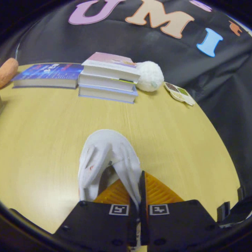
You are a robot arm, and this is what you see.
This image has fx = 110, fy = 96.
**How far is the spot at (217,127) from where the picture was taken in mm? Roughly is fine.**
755 millimetres

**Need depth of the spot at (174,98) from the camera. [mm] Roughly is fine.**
485 millimetres

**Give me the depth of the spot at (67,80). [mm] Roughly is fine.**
278 millimetres

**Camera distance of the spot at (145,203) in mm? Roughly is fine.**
72 millimetres

